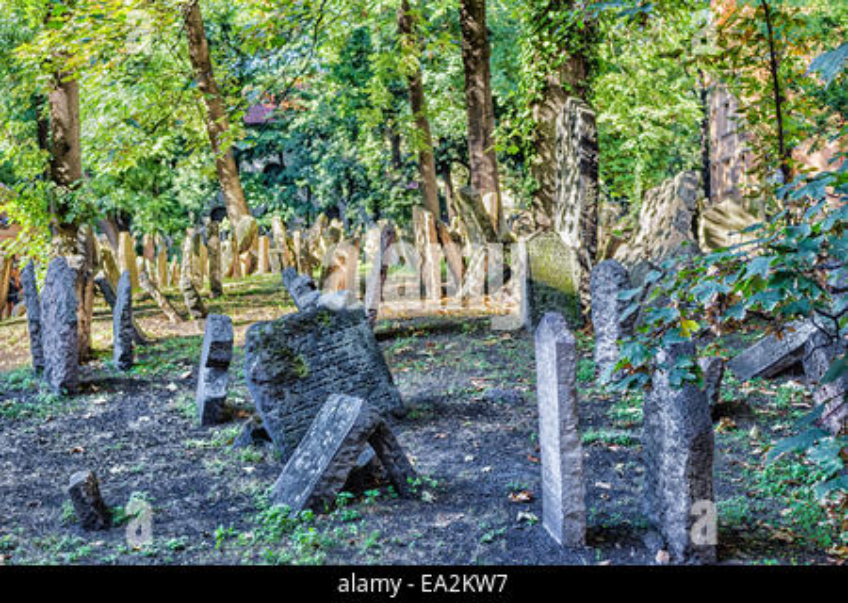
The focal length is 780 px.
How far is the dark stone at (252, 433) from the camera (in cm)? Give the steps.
Edge pixels: (234, 440), (270, 439)
True size ≈ 31.2 cm
Apparent size = sqrt((270 - 234)^2 + (440 - 439)^2) = 36 px
Distance from the camera = focal length * true size / apparent size = 780 * 31.2 / 36 = 676.0 cm
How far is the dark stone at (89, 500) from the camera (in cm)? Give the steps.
Edge pixels: (77, 472), (99, 530)
True size ≈ 38.4 cm
Apparent size = sqrt((99 - 77)^2 + (530 - 472)^2) = 62 px
Distance from the camera = focal length * true size / apparent size = 780 * 38.4 / 62 = 483.1 cm
